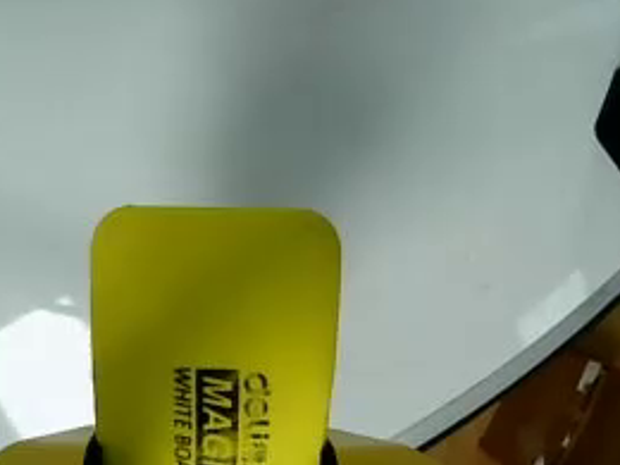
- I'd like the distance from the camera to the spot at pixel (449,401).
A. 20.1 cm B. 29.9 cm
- B.
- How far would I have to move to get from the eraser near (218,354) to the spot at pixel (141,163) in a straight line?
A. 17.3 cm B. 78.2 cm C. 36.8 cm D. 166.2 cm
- A.
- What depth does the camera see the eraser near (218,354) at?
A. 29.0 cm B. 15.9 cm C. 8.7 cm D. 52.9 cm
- C.
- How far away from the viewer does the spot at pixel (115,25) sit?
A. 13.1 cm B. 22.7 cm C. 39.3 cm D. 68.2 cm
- B.
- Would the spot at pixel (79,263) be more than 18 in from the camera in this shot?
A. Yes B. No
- B.
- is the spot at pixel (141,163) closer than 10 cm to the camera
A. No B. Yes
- A.
